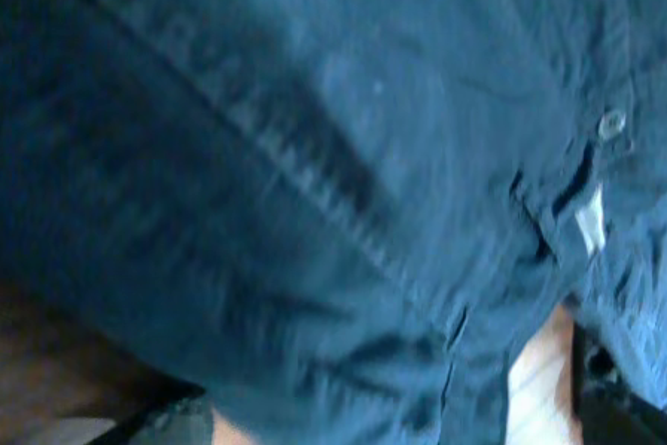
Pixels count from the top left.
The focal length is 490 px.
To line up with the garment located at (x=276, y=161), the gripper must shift left.
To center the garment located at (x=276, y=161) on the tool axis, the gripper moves 24 mm left and 42 mm up.
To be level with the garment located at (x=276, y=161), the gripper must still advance 28 mm.
